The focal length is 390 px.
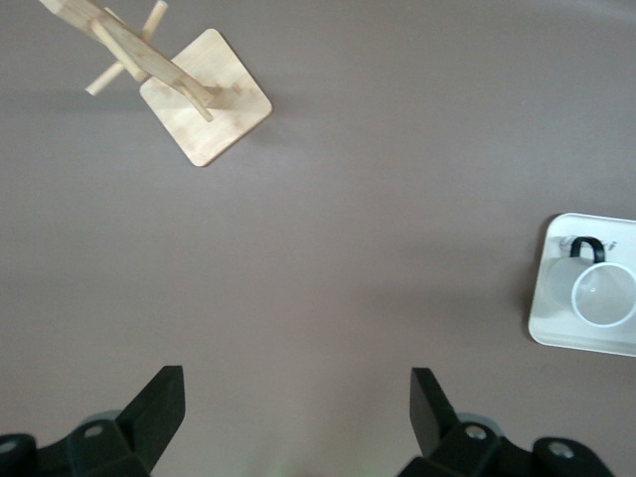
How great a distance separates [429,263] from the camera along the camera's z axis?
641mm

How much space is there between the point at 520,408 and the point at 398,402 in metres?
0.210

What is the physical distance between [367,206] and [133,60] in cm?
41.2

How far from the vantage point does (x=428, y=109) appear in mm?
611

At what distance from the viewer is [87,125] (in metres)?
0.645

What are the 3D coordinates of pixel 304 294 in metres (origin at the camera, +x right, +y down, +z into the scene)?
(-0.028, 0.089, 0.659)

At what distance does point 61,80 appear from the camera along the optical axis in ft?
2.093

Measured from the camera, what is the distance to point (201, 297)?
2.199 feet

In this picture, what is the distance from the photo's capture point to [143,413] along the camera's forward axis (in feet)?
0.387

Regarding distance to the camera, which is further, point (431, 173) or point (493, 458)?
point (431, 173)

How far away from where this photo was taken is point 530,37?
58.9 cm

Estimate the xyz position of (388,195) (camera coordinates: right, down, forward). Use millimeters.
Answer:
(110, -78, 631)

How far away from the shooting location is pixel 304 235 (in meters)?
0.647

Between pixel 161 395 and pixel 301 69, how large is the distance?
586mm

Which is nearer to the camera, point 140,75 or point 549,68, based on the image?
point 140,75

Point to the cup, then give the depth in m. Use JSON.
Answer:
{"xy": [596, 290], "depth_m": 0.624}

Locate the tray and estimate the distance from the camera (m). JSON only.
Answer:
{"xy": [585, 337], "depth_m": 0.636}

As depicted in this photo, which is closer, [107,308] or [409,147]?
[409,147]

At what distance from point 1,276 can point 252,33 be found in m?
0.614
